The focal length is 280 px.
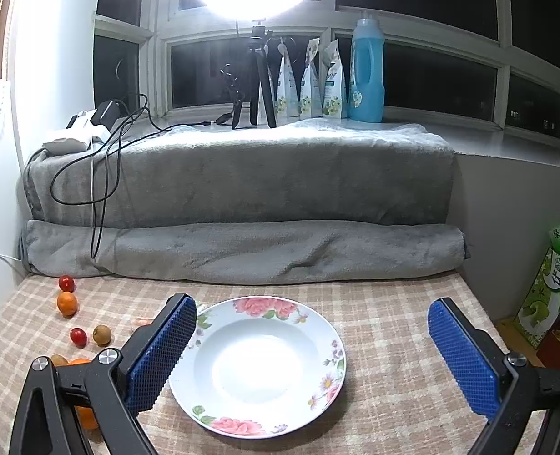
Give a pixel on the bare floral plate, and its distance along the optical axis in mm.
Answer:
(258,368), 270 mm

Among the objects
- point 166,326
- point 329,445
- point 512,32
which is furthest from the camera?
point 512,32

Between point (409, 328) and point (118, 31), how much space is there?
1.115 metres

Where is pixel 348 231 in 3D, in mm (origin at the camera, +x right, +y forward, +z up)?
(98, 395, -6)

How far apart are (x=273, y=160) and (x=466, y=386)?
0.353 m

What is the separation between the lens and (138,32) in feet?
2.506

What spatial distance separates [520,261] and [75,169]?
91.4 cm

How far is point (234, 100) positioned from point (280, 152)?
0.631ft

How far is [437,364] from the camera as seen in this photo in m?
0.251

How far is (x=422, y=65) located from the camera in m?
0.938

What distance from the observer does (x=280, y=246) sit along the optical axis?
403 mm

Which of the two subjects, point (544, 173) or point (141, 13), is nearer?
point (544, 173)

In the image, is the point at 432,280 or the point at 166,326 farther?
the point at 432,280

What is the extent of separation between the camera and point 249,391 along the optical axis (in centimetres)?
24.5

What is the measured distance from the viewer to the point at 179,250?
396 millimetres

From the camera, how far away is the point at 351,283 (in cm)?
39.5

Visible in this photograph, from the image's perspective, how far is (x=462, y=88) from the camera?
0.964 metres

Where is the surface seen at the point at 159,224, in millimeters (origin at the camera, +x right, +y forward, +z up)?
(-199, 433, 4)
